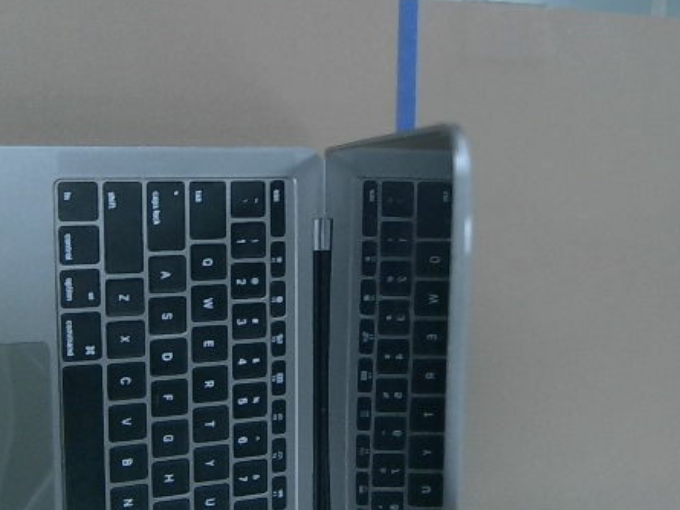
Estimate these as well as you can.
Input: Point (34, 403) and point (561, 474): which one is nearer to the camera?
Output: Of the two, point (34, 403) and point (561, 474), the one nearest the camera is point (34, 403).
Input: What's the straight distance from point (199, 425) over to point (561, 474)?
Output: Measured in 3D, the distance from point (199, 425) to point (561, 474) is 8.2 in.
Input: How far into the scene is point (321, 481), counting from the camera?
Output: The distance from the camera to point (321, 481) is 14.6 in.
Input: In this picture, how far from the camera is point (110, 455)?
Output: Seen from the camera, point (110, 455) lies at a depth of 13.4 in.
